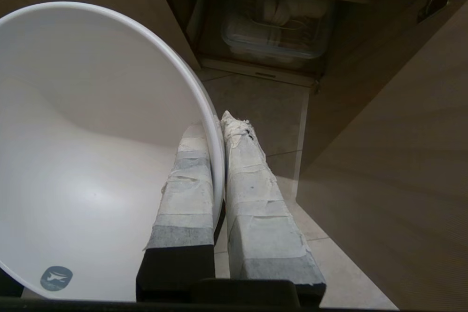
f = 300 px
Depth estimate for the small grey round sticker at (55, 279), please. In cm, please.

about 14 cm

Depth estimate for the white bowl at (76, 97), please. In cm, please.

about 16 cm

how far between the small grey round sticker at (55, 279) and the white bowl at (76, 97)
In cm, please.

about 9 cm

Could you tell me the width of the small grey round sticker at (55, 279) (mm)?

about 12 mm

